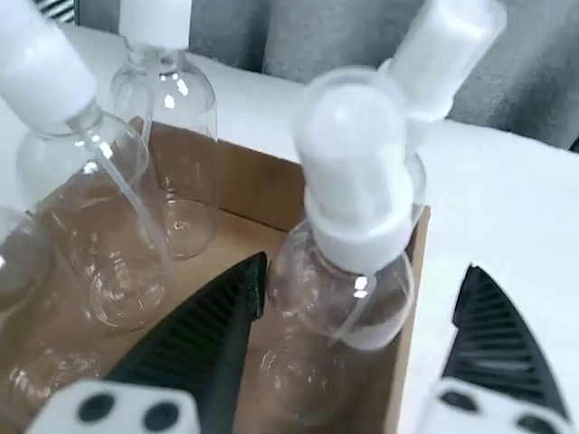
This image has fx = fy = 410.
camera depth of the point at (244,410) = 0.171 m
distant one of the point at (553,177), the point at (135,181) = The point at (553,177)
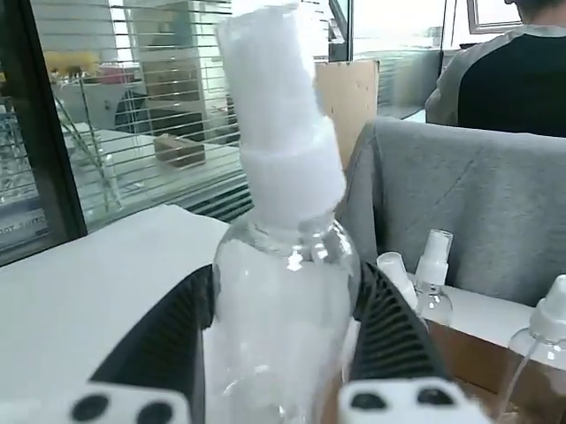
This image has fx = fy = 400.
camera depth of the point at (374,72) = 1.207 m
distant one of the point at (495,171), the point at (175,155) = The point at (175,155)
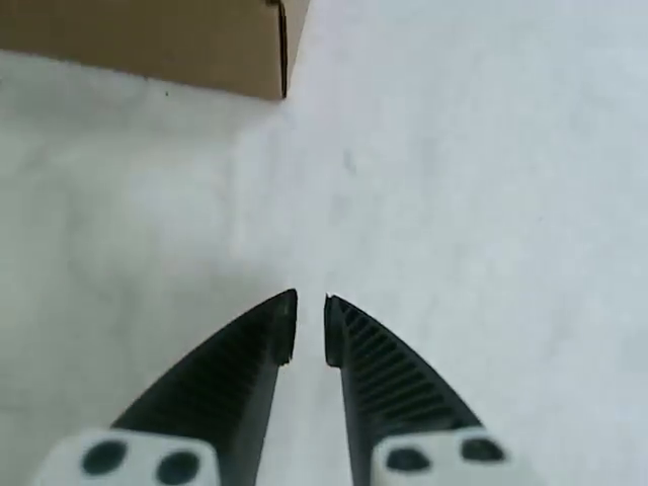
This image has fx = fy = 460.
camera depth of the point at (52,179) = 0.180 m
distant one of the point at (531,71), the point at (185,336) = The point at (531,71)
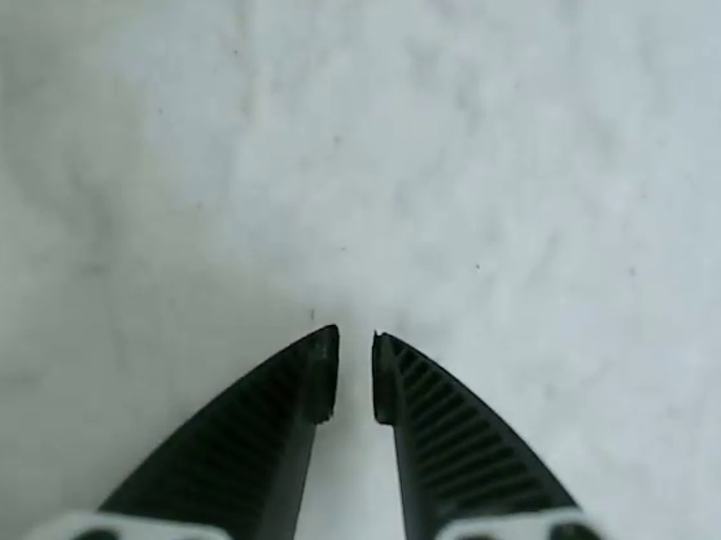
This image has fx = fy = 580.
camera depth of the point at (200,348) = 0.147 m
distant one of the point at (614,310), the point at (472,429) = The point at (614,310)
